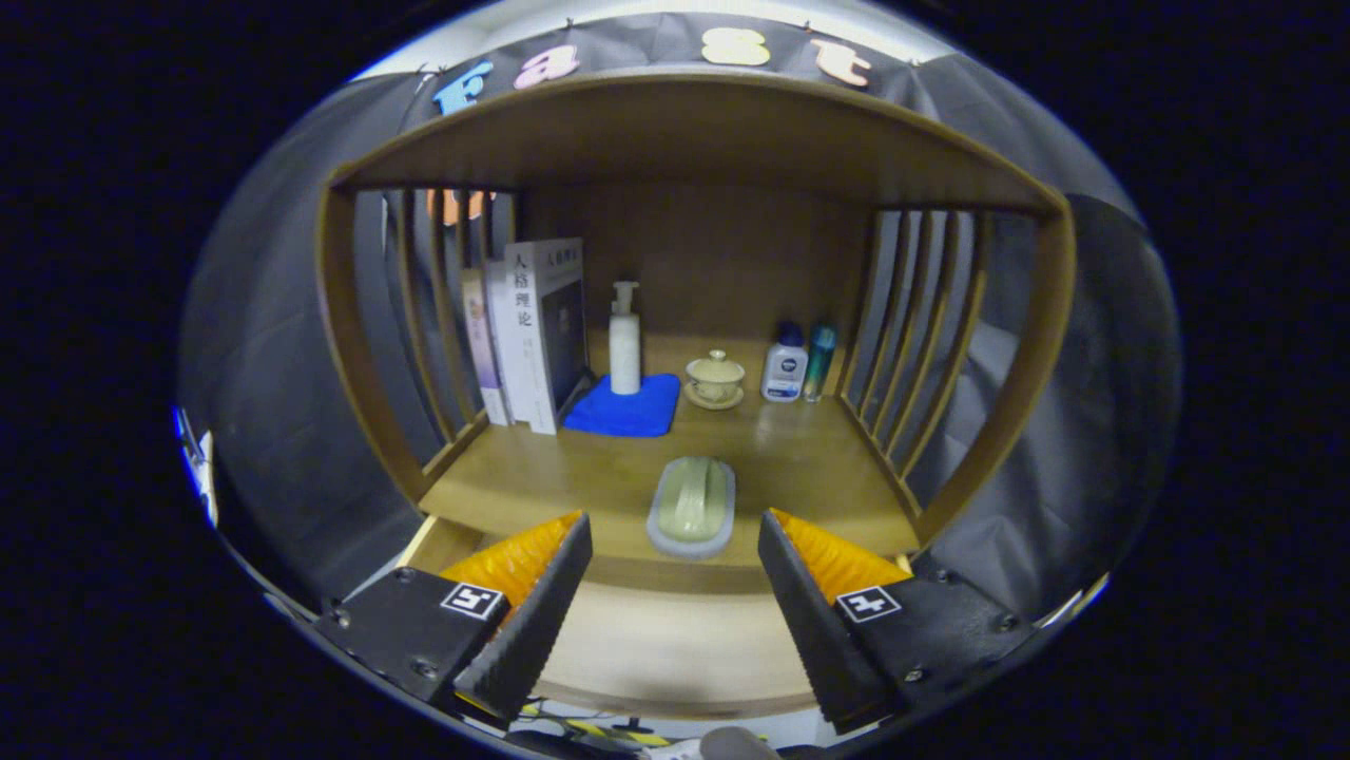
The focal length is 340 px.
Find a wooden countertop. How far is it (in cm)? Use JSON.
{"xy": [801, 463], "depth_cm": 38.4}
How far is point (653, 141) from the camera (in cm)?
21.1
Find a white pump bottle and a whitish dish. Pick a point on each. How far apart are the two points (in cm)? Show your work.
White pump bottle: pixel (623, 343), depth ≈ 48.0 cm
Whitish dish: pixel (715, 383), depth ≈ 46.5 cm
Offset in the image plane ≈ 14.6 cm
Depth offset = 48.0 - 46.5 = 1.5 cm
Distance = √(offset in the image plane² + depth offset²) = √(14.6² + 1.5²) = 14.7 cm
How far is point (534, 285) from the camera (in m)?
0.319
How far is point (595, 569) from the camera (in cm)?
35.2
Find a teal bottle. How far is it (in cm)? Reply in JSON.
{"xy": [821, 358], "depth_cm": 49.6}
